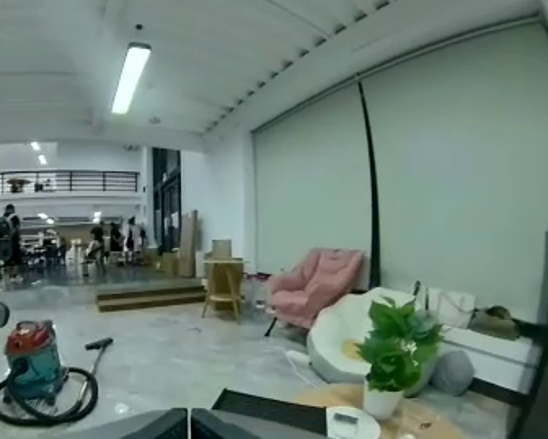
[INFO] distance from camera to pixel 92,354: 4.5 feet
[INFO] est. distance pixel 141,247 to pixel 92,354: 20.1 feet
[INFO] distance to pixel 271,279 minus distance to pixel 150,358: 2.7 feet
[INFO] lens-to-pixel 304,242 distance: 9.8 feet
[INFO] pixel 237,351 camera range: 6.0 feet
